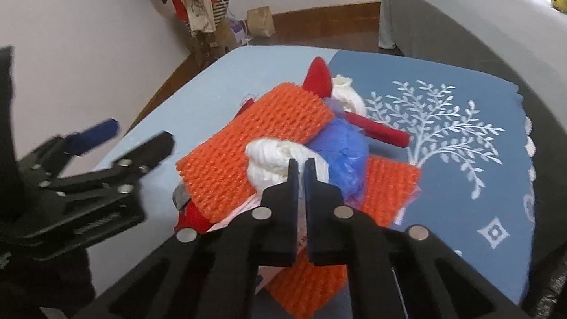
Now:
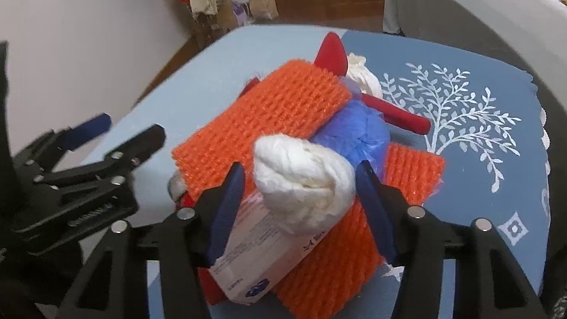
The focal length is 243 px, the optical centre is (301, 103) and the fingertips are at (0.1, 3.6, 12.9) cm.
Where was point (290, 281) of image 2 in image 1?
[281, 279]
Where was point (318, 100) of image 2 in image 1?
[304, 120]
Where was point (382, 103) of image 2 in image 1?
[364, 120]
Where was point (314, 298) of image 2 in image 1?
[302, 294]
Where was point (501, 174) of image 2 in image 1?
[482, 182]
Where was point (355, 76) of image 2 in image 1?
[340, 96]
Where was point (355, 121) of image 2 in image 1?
[338, 137]
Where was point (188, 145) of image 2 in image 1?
[191, 158]
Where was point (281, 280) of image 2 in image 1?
[273, 278]
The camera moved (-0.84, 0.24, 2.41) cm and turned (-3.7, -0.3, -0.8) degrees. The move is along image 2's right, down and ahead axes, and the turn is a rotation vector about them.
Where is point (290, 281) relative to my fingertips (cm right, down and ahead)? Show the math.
In image 1: (281, 279)
Lens distortion: noticeable, but triangulation still works here
Corrected for the turn = (281, 279) rotated by (3.7, 0.3, 0.8) degrees = (281, 256)
Shift in y = 256 − 281 = -25 px
Pixels from centre = 256 − 103 = 153 px
Depth = (focal length × move down − pixels from centre × move ahead) ÷ shift = (243 × 0.24 − 153 × 2.41) ÷ (-25) = (58.32 − 368.73) ÷ (-25) = -310.41 ÷ (-25) = 12.4 cm
Right of the camera ≈ -0.7 cm
Down from the camera ≈ 11.3 cm
Offset = (right, down, depth) − fingertips = (-0.7, 11.3, 12.4) − (0.1, 3.6, 12.9) = (-0.8, 7.7, -0.5) cm
If I closed now, would that point be between the fingertips? no
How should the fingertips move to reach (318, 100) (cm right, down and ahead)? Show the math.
In image 1: (304, 120)
Lens distortion: small
Corrected for the turn = (304, 120) rotated by (3.7, 0.3, 0.8) degrees = (305, 104)
Shift in x = 305 − 318 = -13 px
Pixels from centre = 305 − 301 = 4 px
Depth = (focal length × move right − pixels from centre × move ahead) ÷ shift = (243 × (-0.84) − 4 × 2.41) ÷ (-13) = (-204.12 − 9.64) ÷ (-13) = -213.76 ÷ (-13) = 16.4 cm
Right of the camera = (x − centre x) × depth ÷ focal length = (318 − 301) × 16.4 ÷ 243 = 1.1 cm
Down from the camera = (y − centre y) × depth ÷ focal length = (100 − 103) × 16.4 ÷ 243 = -0.2 cm
Offset = (right, down, depth) − fingertips = (1.1, -0.2, 16.4) − (0.1, 3.6, 12.9) = (1.0, -3.8, 3.5) cm
If I closed now, would that point be between the fingertips? no
